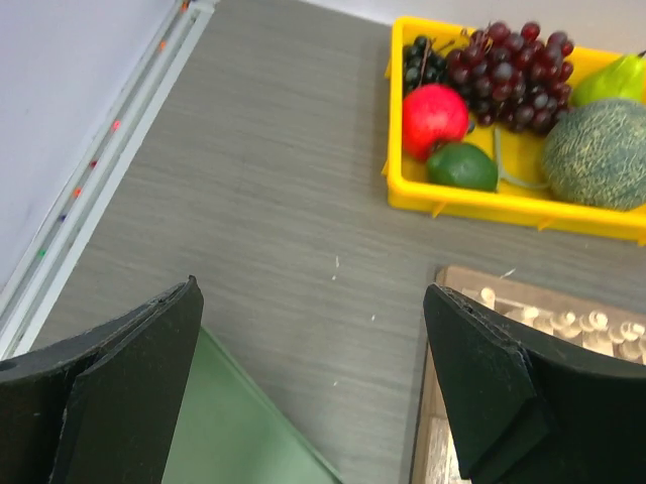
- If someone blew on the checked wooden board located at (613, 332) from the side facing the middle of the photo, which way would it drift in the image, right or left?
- Right
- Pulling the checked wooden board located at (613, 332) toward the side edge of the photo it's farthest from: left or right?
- Left
